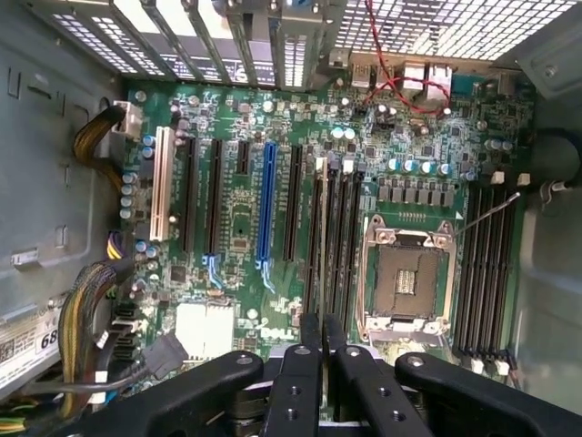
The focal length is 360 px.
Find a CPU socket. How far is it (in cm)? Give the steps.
Pixel: (406, 274)
Edge pixels: (401, 330), (410, 230)
Span in pixels = √((410 - 401)² + (330 - 230)²) = 100 px
Real span ≈ 8.1 cm
Depth = focal length × real span / span in pixels = 360 × 8.1 / 100 = 29.2 cm
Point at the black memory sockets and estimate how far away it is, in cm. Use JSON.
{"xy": [339, 237], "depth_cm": 28.2}
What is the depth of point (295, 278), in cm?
28.5
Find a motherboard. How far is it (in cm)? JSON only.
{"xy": [236, 227], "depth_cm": 28.3}
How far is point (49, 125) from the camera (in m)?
0.203
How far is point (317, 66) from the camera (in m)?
0.268
